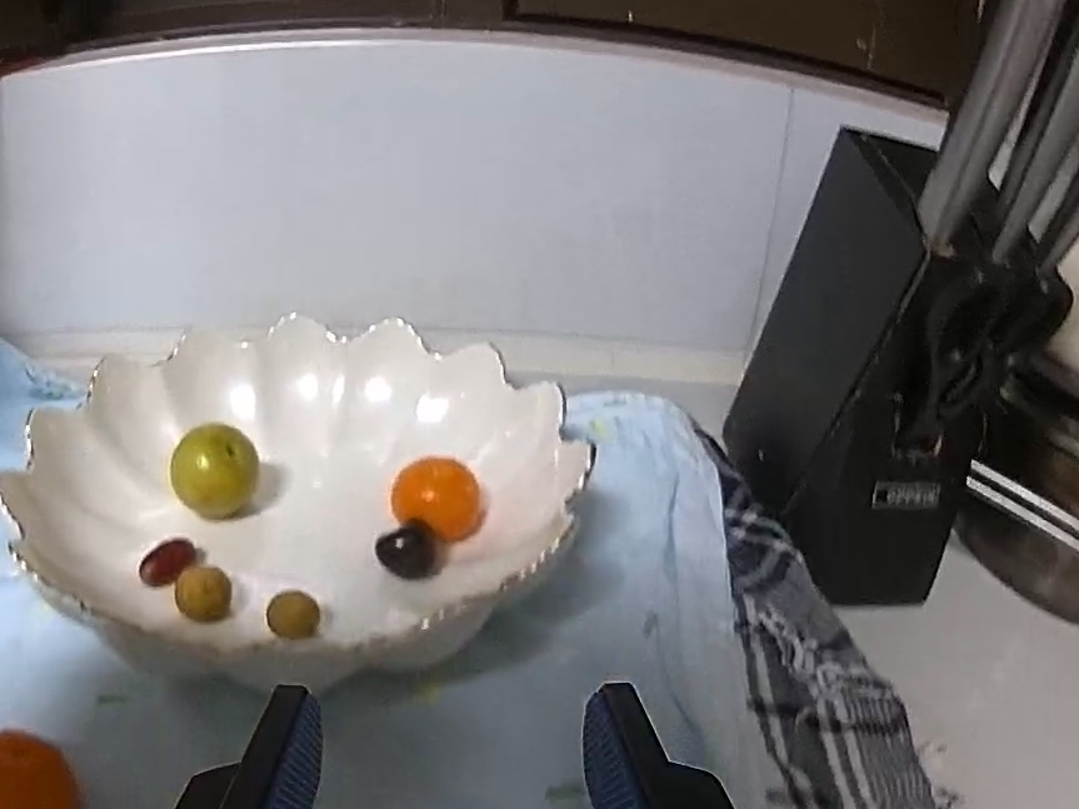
Do you know how wide the green fruit seen at (215, 467) is (cm)? Digits only.
4.8
how far away is the white scalloped bowl seen at (333, 410) from the camera in this shot
Measure in cm. Digits only.
46.1
Which sits in front relative to the camera, the orange seen at (14, 783) or the green fruit seen at (215, 467)?
orange
